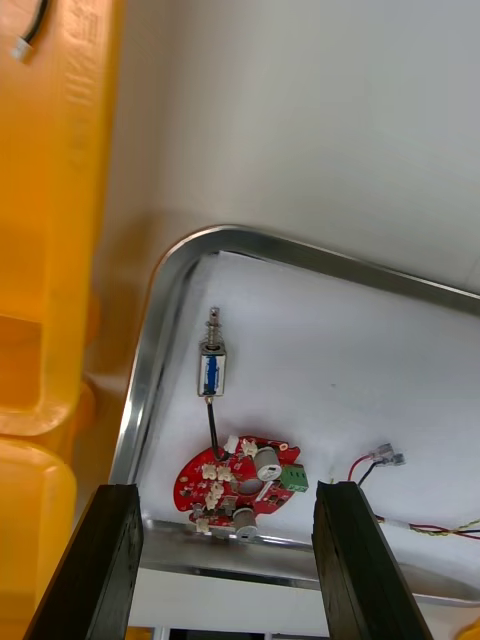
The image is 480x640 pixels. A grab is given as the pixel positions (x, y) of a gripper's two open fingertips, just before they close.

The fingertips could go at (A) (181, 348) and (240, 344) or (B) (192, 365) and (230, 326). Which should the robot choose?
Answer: A

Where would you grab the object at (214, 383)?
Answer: [[179, 355], [243, 356]]

